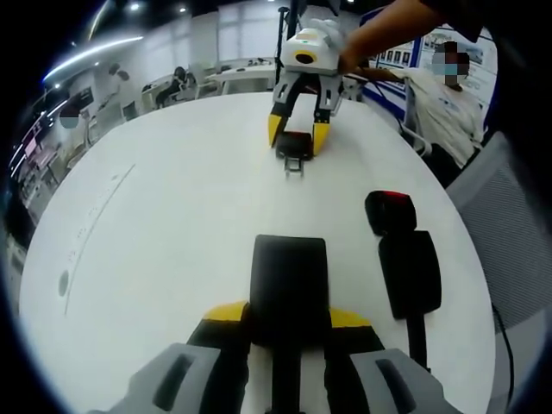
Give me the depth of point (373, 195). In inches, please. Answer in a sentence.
The z-distance from the camera to point (373, 195) is 6.7 in.
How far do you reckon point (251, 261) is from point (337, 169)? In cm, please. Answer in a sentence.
The Euclidean distance from point (251, 261) to point (337, 169) measures 16.7 cm.
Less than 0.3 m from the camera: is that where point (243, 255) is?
yes
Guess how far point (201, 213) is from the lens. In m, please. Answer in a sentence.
Relative to the camera, point (201, 213) sits at a depth of 0.179 m.
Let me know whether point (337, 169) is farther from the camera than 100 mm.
yes
